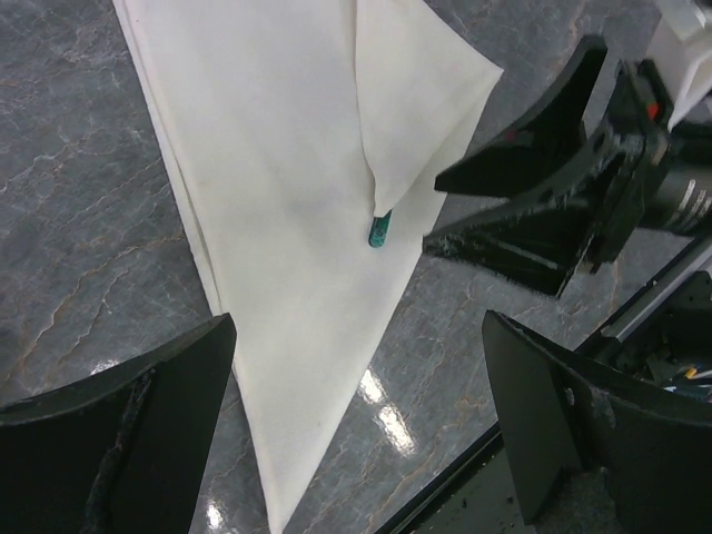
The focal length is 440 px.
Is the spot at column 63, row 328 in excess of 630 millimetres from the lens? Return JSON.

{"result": false}

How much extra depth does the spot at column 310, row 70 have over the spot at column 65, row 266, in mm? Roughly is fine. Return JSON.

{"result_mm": 76}

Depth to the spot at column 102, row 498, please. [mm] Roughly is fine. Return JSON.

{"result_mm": 75}

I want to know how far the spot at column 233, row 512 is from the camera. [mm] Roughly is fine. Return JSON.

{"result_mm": 324}

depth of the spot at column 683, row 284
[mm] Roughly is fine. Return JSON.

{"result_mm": 531}

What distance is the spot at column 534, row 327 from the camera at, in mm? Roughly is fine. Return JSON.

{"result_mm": 443}

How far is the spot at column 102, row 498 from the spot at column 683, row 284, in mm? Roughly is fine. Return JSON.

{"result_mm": 635}

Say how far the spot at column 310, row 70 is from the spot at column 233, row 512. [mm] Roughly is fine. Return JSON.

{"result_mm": 360}

